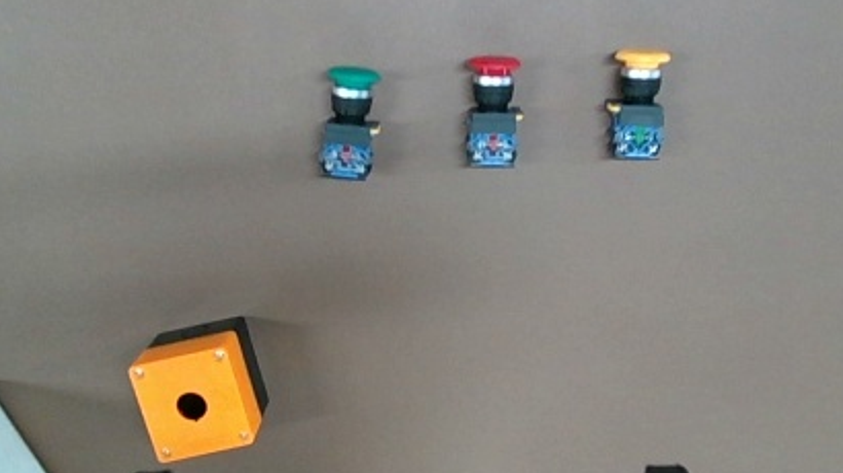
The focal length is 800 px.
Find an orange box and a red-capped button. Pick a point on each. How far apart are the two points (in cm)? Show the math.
Orange box: at (200, 389), depth ≈ 56.5 cm
Red-capped button: at (484, 64), depth ≈ 56.0 cm
Offset in the image plane ≈ 30.6 cm
Depth offset = 56.5 − 56.0 = 0.5 cm
Total distance = √(offset in the image plane² + depth offset²) = √(30.6² + 0.5²) = 30.6 cm
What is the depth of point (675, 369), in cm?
64.8
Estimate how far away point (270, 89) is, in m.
0.58
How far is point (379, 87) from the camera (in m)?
0.58
